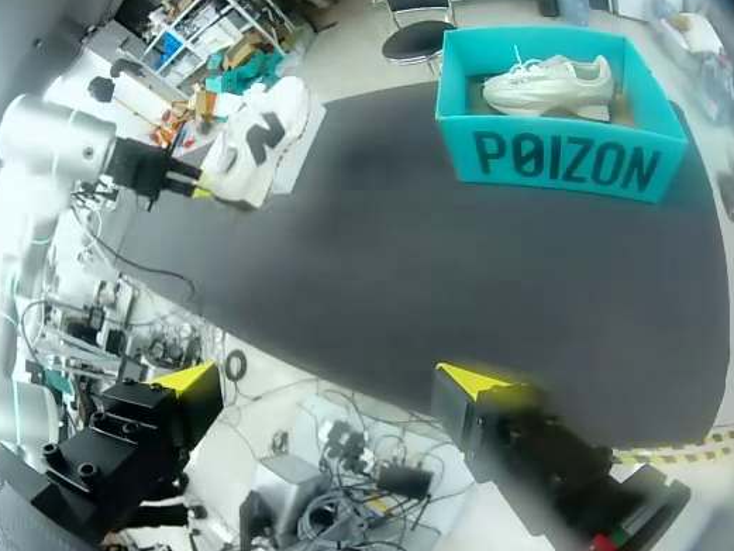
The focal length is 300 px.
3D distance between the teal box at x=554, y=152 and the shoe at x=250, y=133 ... 49.3cm
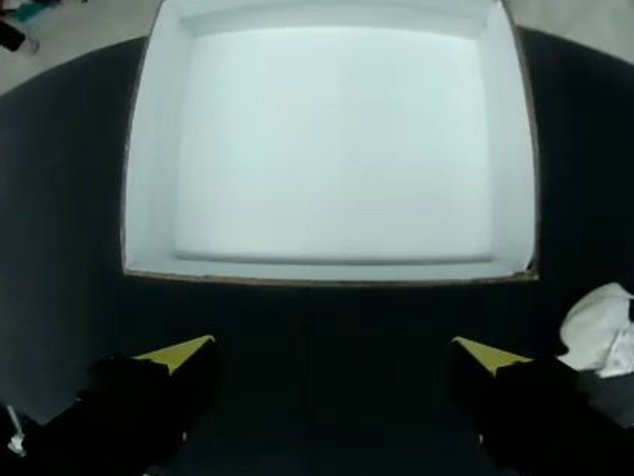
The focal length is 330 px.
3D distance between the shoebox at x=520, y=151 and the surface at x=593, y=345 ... 26.2cm
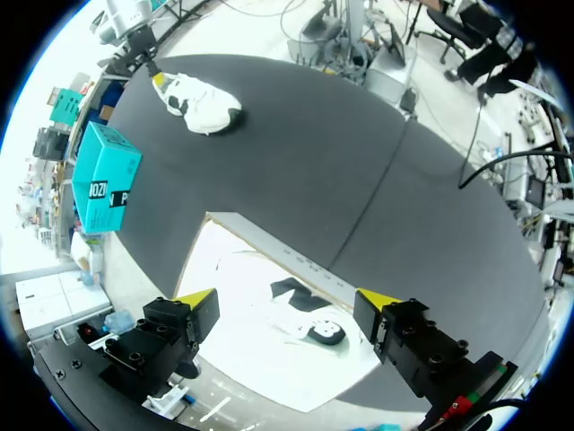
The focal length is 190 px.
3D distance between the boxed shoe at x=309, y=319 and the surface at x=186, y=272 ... 21.9cm
